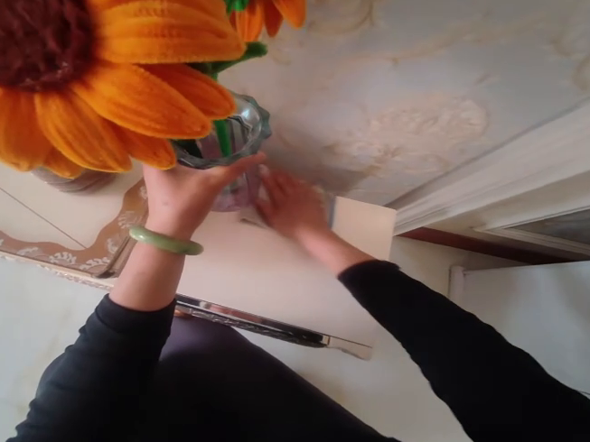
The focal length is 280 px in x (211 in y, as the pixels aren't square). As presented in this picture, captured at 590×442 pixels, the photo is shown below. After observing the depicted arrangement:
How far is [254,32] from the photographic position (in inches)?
9.40

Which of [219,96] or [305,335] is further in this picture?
[305,335]

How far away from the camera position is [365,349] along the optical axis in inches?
18.67

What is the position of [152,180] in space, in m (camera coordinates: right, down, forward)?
(-0.118, -0.044, 0.213)

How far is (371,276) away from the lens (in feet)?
1.366

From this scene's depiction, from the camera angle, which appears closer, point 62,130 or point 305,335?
point 62,130

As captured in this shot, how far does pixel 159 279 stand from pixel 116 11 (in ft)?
0.719

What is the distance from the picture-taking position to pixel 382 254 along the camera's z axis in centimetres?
54.9

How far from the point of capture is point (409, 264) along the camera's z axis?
3.170 ft

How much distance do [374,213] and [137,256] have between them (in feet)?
1.469

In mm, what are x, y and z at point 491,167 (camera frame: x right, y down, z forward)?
(333, -127, 570)

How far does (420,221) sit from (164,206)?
72.3 cm

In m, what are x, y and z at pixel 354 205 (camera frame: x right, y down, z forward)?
(0.105, -0.039, 0.555)

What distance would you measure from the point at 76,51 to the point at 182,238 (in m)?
0.177

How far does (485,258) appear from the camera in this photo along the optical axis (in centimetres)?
108.9

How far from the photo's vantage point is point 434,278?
0.982m

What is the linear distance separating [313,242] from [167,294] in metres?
0.265

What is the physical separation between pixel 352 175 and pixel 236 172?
18.93 inches

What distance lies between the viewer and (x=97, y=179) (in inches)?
11.28

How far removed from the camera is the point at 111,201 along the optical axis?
30.5 cm
